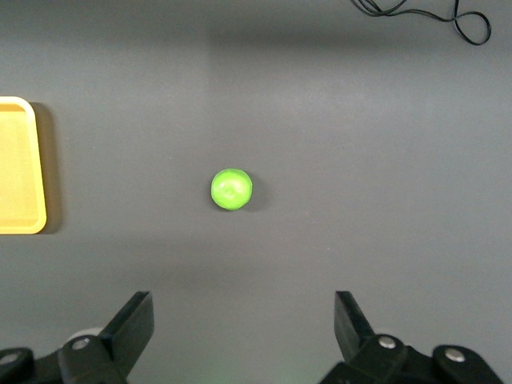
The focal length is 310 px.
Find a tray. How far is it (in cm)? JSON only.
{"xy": [21, 228], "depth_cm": 62.1}
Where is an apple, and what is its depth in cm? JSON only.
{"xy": [232, 190], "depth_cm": 55.7}
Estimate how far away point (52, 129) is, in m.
0.61
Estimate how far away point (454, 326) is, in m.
0.66
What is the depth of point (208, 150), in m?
0.61
